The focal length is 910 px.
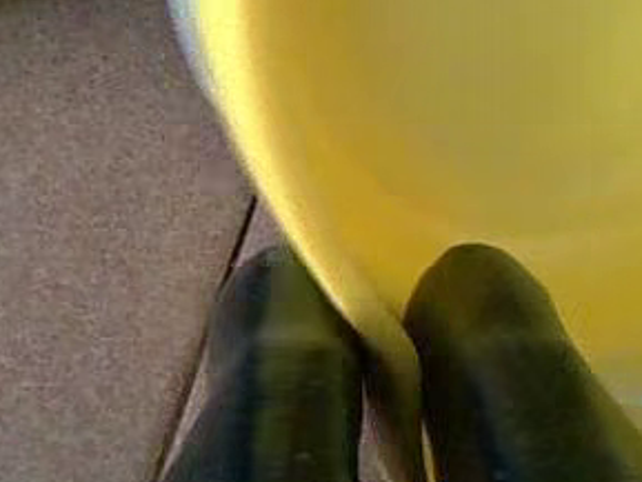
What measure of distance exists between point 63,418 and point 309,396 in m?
0.081

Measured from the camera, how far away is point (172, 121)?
0.156 meters

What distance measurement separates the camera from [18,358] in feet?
0.456

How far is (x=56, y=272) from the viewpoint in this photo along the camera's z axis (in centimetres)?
14.4

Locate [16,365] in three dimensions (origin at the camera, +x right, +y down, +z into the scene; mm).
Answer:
(-47, 19, 139)

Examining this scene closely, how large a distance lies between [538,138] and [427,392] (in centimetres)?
6.2

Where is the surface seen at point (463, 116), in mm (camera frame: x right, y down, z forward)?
(20, -18, 127)

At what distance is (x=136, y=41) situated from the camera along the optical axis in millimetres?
160

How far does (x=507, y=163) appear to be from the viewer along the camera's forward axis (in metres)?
0.130

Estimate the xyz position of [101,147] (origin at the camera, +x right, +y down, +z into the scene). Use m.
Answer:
(-0.037, -0.016, 0.152)

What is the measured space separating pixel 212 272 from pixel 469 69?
54mm

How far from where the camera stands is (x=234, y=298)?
8.3cm

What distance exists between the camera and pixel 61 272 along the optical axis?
14.4cm

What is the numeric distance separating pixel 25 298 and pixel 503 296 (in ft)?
0.288

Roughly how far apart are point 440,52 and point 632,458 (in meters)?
0.073

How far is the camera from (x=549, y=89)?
129 millimetres

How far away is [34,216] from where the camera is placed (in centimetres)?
14.6
